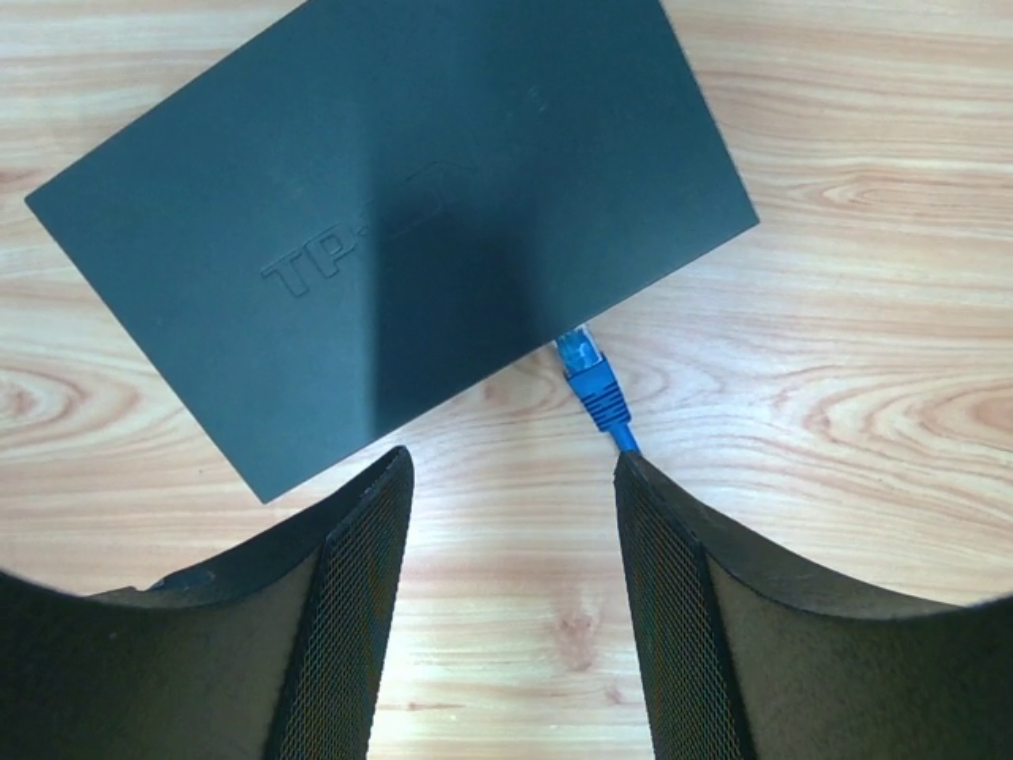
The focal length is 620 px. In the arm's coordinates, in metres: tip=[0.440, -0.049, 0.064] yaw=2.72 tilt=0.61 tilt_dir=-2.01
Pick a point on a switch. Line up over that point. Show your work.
Switch: pixel (396, 238)
Going straight down, the gripper lands at: (512, 409)
Offset right in the picture ≈ -0.030 m
Offset up in the picture ≈ 0.054 m
Picture right, in the arm's axes = (cos(yaw), sin(yaw)) = (cos(2.72), sin(2.72)) = (-0.912, 0.409)
Picture up, in the arm's axes = (-sin(yaw), cos(yaw)) = (-0.409, -0.912)
Move = offset right × picture right + offset up × picture up = -0.030 × (-0.912, 0.409) + 0.054 × (-0.409, -0.912) = (0.005, -0.062) m
New position = tip + move = (0.440, -0.049) + (0.005, -0.062) = (0.445, -0.111) m
Length of the move = √(0.005² + (-0.062)²) = 0.062 m
Lined up before moving (within 0.02 m)? 0.062 ≥ 0.02, so no
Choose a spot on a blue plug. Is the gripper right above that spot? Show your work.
Blue plug: pixel (594, 385)
Going straight down, the gripper lands at: (512, 409)
Offset right in the picture ≈ 0.023 m
Offset up in the picture ≈ 0.012 m
Picture right, in the arm's axes = (cos(yaw), sin(yaw)) = (cos(2.72), sin(2.72)) = (-0.912, 0.409)
Picture up, in the arm's axes = (-sin(yaw), cos(yaw)) = (-0.409, -0.912)
Move = offset right × picture right + offset up × picture up = 0.023 × (-0.912, 0.409) + 0.012 × (-0.409, -0.912) = (-0.026, -0.002) m
New position = tip + move = (0.440, -0.049) + (-0.026, -0.002) = (0.414, -0.051) m
Length of the move = √((-0.026)² + (-0.002)²) = 0.026 m
Lined up (within 0.02 m)? 0.026 ≥ 0.02, so no
